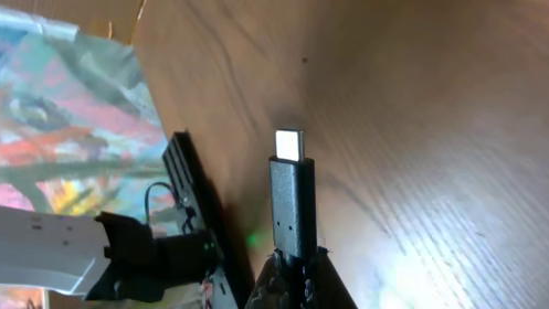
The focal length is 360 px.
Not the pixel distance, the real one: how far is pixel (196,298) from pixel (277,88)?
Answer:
Looks like 29.6 centimetres.
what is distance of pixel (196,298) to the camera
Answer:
The depth is 48.0 centimetres.
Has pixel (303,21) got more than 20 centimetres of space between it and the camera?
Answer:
yes
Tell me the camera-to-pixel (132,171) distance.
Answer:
I'd estimate 114.5 centimetres.
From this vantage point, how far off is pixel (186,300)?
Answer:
The camera is 42.8 centimetres from pixel (186,300).
